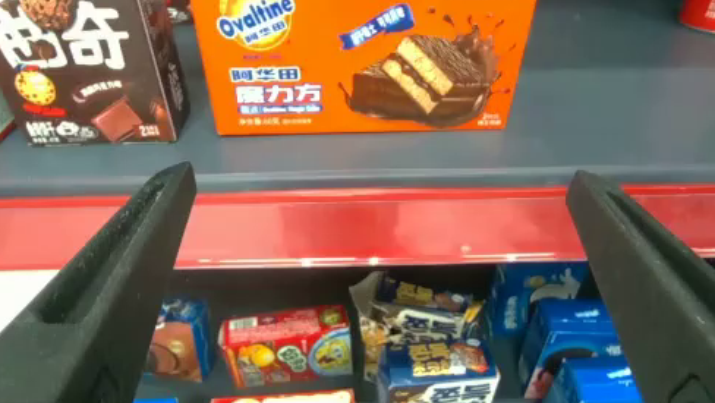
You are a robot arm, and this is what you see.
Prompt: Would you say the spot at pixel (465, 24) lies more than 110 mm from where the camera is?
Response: Yes

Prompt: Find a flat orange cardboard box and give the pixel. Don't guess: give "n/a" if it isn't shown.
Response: (365, 37)

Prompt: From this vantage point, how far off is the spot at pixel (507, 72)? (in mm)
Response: 270

